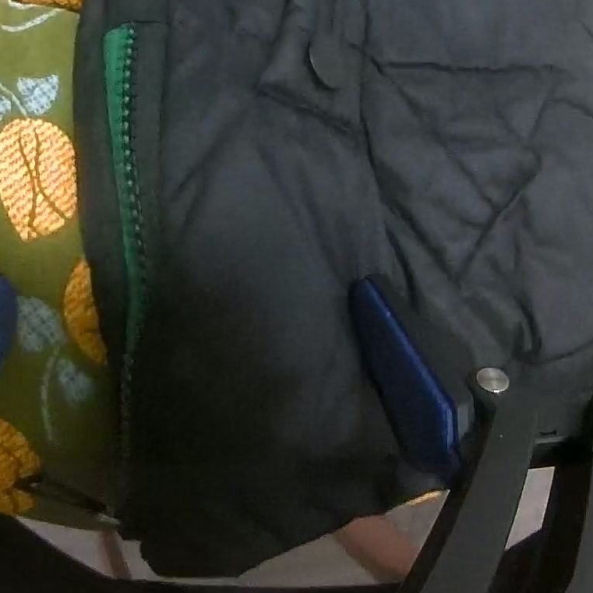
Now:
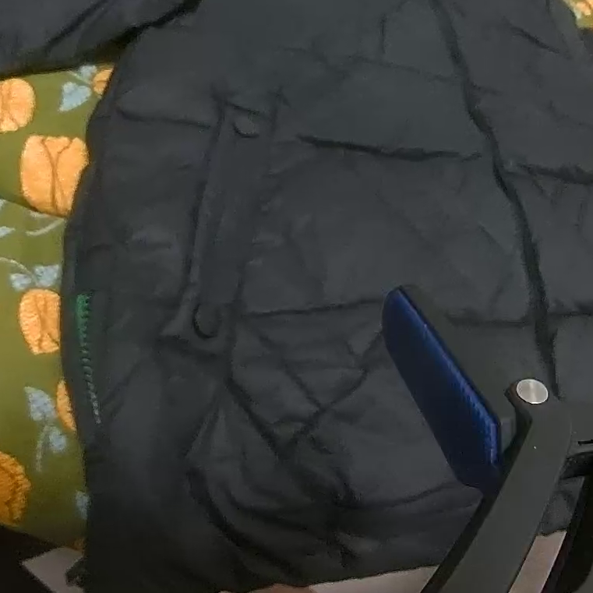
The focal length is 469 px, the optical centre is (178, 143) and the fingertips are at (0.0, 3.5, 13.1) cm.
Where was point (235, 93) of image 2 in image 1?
out of view
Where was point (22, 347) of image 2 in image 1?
[1, 226]
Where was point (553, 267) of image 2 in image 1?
out of view
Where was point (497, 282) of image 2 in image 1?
out of view
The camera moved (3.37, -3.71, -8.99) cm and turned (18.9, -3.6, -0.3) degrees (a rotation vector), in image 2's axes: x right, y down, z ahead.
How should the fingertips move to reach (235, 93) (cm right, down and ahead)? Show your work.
Same point in image 1: out of view, so can't triangulate
Estimated depth: about 27.6 cm
Right of the camera = (x - centre x) * depth / focal length = (235 - 178) * 27.6 / 469 = 3.4 cm
Down from the camera = (y - centre y) * depth / focal length = (93 - 143) * 27.6 / 469 = -2.9 cm
Offset = (right, down, depth) - fingertips = (3.4, -2.9, 27.6) - (0.0, 3.5, 13.1) = (3.4, -6.4, 14.5) cm
Would the fingertips close on that exact spot? no
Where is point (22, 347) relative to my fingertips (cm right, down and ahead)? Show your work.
Same point in image 1: (1, 226)
Lens distortion: too large to triangulate
Estimated depth: about 19.1 cm
Right of the camera: about -7.1 cm
Down from the camera: about 9.3 cm
Offset = (right, down, depth) - fingertips = (-7.1, 9.3, 19.1) - (0.0, 3.5, 13.1) = (-7.1, 5.8, 6.0) cm
Would the fingertips close on that exact spot? no
